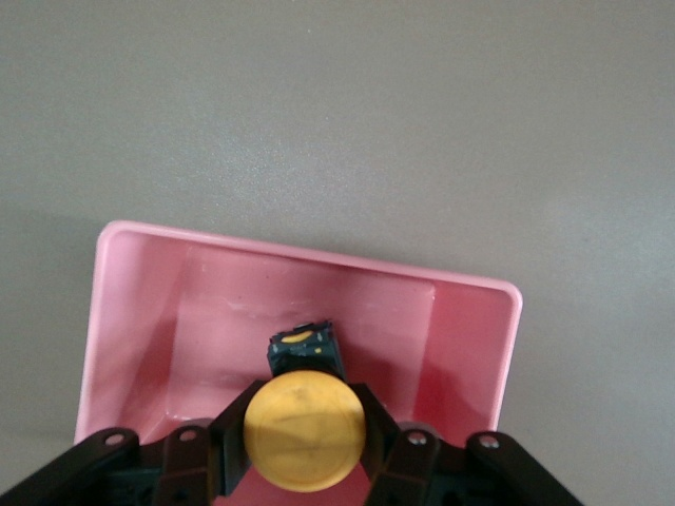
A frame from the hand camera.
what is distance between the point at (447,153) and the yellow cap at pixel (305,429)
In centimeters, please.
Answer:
My estimate is 14.9 centimeters.
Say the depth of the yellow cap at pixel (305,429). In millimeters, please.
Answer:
It's 127 millimeters away.
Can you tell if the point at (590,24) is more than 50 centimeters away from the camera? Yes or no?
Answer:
no
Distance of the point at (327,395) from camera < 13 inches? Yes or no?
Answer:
yes
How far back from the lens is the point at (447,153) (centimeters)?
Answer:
The depth is 20.8 centimeters.
